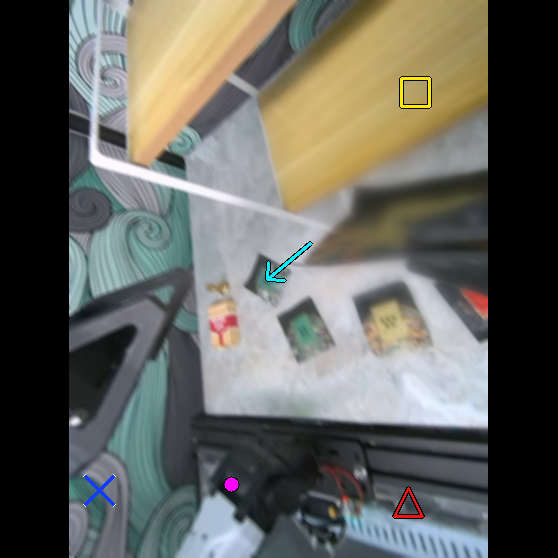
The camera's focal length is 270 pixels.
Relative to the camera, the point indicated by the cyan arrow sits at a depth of 54.2 cm.
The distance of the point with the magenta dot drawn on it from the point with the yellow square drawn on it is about 46.1 cm.
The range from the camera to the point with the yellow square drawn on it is 23.2 cm.
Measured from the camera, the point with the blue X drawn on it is 52.0 cm away.
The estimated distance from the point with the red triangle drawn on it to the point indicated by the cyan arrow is 36.2 cm.
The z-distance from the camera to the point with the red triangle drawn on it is 37.7 cm.
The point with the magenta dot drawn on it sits 35.8 cm from the camera.
